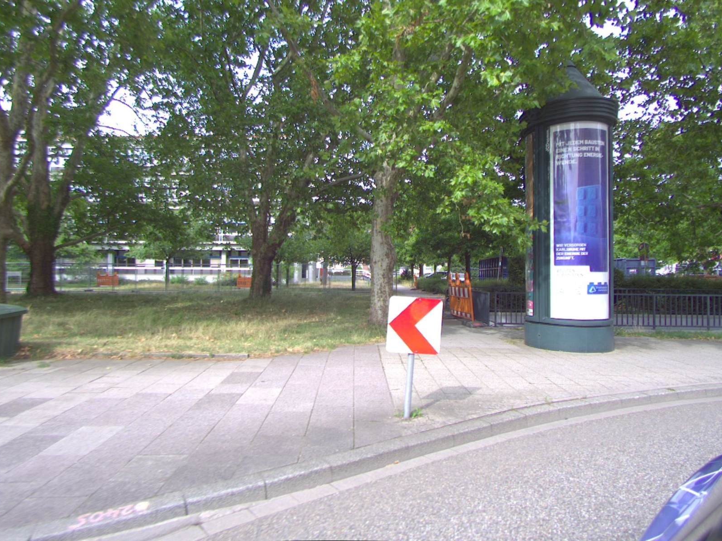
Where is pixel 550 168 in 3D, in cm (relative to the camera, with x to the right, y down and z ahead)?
(345, -179, 839)

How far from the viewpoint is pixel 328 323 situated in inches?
453

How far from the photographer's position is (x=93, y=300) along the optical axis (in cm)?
1885

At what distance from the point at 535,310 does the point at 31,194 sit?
21691mm

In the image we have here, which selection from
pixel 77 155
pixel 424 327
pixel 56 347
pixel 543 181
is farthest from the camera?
pixel 77 155

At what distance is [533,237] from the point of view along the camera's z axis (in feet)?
28.8

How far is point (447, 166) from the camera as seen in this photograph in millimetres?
7708

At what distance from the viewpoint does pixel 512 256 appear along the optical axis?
18799 millimetres

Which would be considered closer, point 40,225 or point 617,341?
point 617,341

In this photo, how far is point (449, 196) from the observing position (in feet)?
25.6

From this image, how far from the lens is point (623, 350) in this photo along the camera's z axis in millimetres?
8123

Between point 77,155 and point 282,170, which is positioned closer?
point 282,170

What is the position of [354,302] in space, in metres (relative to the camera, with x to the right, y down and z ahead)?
(-0.30, 1.37, 20.09)

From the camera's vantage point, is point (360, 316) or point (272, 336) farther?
point (360, 316)

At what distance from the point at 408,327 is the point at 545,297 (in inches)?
122

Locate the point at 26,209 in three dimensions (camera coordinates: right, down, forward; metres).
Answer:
(-15.19, -2.65, 19.48)

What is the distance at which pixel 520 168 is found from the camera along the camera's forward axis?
1011cm

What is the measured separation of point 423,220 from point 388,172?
14.2m

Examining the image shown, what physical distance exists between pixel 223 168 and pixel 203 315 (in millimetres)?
4400

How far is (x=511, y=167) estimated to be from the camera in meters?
10.2

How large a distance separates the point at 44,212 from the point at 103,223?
4.32 m

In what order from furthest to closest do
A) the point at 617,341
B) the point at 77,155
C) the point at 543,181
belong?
the point at 77,155 > the point at 617,341 > the point at 543,181

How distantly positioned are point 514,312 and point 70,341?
13672 mm
